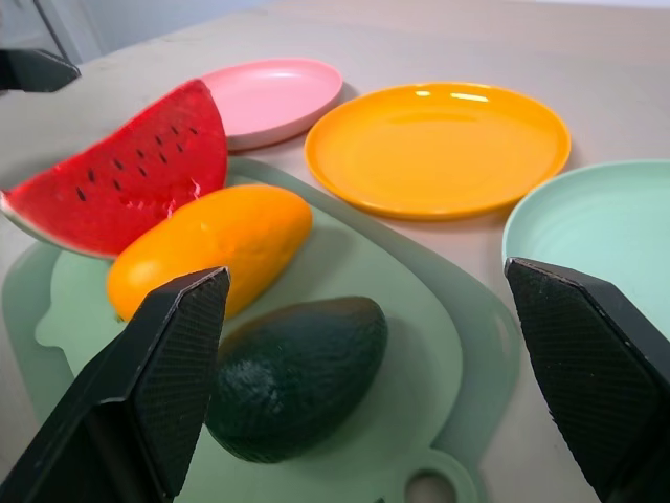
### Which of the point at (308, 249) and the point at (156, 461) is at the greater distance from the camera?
point at (308, 249)

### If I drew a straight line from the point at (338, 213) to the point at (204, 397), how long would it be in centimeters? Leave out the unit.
19.2

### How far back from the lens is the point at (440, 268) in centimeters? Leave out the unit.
21.7

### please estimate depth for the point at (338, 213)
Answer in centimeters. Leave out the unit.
26.4

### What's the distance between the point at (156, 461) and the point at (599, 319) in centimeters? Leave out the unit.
7.4

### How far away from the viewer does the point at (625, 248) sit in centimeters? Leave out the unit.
20.3

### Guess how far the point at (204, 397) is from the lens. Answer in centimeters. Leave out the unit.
8.2

